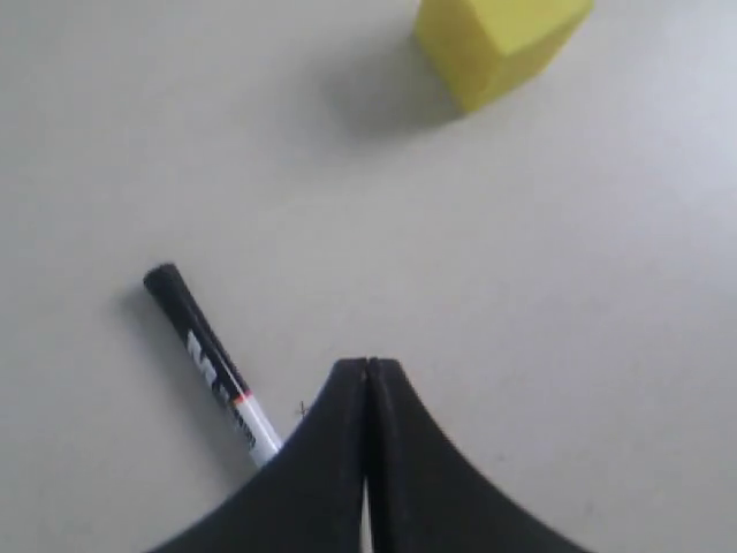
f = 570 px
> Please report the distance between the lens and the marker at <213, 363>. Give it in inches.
10.7
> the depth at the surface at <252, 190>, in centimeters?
30.3
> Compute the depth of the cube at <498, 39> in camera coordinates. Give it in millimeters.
271
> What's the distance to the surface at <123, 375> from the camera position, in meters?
0.275
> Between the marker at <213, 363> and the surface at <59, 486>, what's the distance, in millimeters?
87
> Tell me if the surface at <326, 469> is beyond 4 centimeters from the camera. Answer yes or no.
Yes
